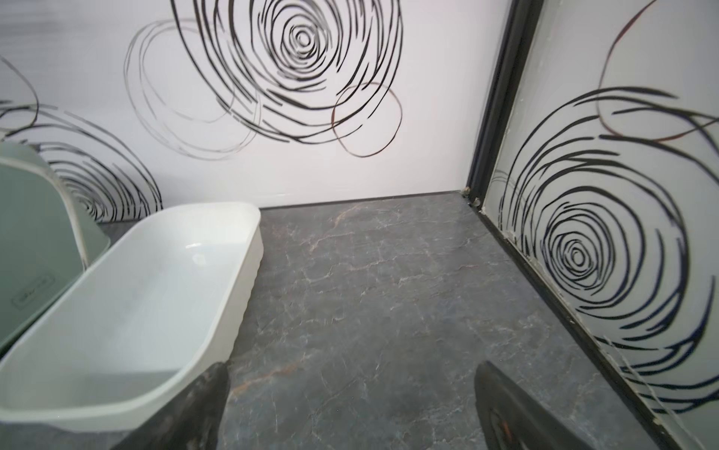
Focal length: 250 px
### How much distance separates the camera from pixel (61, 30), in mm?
approx. 350 mm

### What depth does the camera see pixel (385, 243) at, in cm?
approx. 37.9 cm

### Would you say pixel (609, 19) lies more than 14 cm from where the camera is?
yes

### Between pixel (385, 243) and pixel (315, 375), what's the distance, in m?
approx. 0.194 m

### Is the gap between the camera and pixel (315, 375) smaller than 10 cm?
no

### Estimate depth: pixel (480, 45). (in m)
approx. 0.395 m

